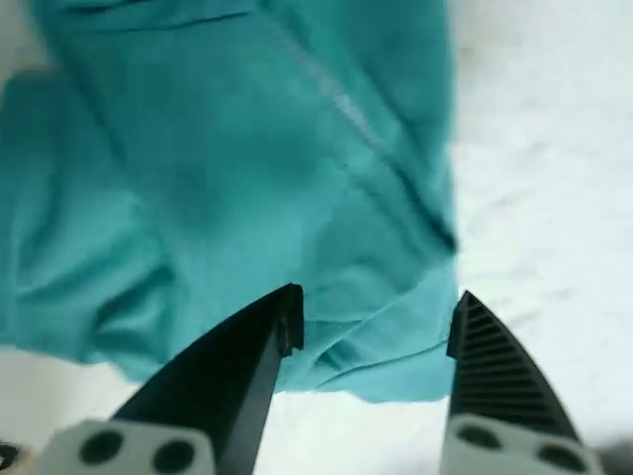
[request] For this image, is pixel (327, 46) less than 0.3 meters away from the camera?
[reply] Yes
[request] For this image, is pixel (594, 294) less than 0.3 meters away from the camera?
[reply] Yes
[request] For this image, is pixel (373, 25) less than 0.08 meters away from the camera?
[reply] No
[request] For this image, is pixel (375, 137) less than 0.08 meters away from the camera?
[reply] No
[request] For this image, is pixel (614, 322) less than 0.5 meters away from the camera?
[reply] Yes
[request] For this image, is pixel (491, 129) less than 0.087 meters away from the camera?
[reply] No
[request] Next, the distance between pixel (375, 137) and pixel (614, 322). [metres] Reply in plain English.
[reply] In the real scene, pixel (375, 137) and pixel (614, 322) are separated by 0.138 meters, point to point.
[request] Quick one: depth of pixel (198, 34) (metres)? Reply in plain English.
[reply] The z-distance from the camera to pixel (198, 34) is 0.149 meters.
